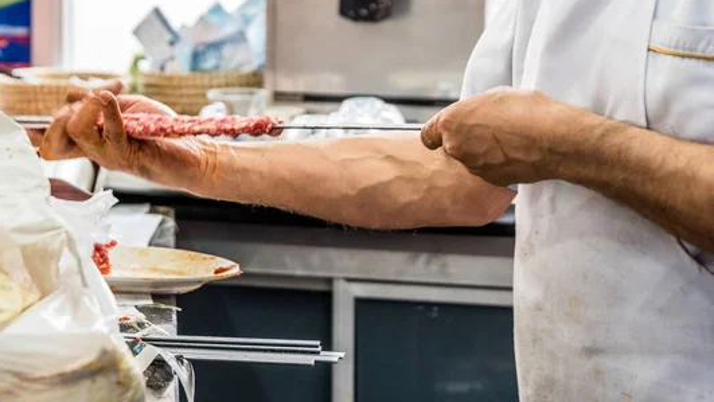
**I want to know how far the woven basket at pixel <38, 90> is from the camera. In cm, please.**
Approximately 279.0 cm.

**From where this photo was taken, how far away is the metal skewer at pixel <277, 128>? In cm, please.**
Approximately 178.1 cm.

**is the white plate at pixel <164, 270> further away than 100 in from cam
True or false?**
False.

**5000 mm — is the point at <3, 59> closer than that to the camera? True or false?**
True.

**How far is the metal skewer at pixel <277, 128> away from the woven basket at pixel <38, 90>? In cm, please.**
Approximately 109.0 cm.

